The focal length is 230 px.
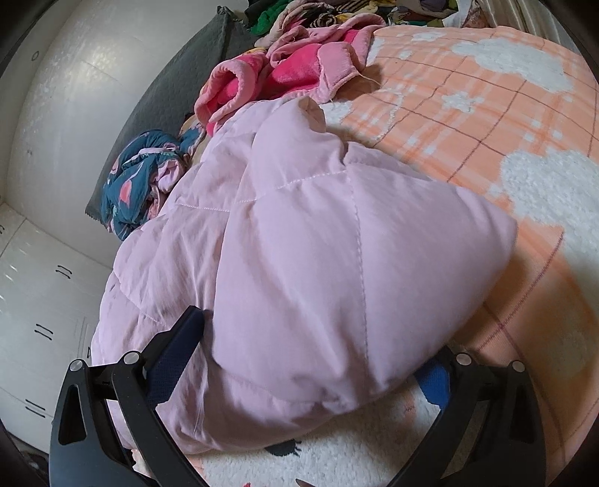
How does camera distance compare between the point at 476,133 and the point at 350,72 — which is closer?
the point at 476,133

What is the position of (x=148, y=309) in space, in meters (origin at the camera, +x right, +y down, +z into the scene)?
(-0.089, 0.038, 0.112)

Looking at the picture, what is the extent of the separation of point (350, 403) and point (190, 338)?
0.069m

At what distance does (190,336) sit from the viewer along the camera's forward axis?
3.41 inches

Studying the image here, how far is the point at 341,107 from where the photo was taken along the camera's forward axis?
0.237 metres

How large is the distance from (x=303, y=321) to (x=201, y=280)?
0.061 m

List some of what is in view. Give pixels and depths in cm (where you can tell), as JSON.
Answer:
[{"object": "blanket", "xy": [487, 112]}, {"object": "jacket", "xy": [300, 244]}, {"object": "crumpled bright pink fleece garment", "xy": [296, 71], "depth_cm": 29.3}]

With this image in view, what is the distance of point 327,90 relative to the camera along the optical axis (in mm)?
232

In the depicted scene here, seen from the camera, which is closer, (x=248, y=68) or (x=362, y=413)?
(x=362, y=413)

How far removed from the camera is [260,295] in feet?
0.241

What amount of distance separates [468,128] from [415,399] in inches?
6.75

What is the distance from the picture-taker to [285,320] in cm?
6.7

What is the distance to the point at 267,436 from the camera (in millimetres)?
75

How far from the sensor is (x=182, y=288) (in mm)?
107

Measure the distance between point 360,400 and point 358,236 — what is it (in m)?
0.053

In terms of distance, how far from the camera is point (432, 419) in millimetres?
69

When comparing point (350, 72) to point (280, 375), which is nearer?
point (280, 375)

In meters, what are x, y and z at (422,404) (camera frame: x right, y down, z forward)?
(0.058, 0.073, 0.076)
